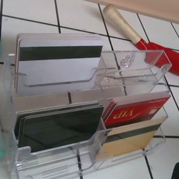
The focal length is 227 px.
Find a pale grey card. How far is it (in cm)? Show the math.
Position in the image: (58, 62)
Edge pixels: (58, 34), (58, 92)
Apparent span = 92 − 34 = 58 px
Real span ≈ 5.7 cm
Distance from the camera = focal length × real span ÷ apparent span = 227 × 5.7 ÷ 58 = 22.3 cm
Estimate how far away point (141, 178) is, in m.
0.283
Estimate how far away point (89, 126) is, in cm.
23.6
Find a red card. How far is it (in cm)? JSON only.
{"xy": [138, 109], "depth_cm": 25.9}
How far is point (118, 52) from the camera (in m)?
0.251
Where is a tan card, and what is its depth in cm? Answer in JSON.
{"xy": [129, 137], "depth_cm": 26.6}
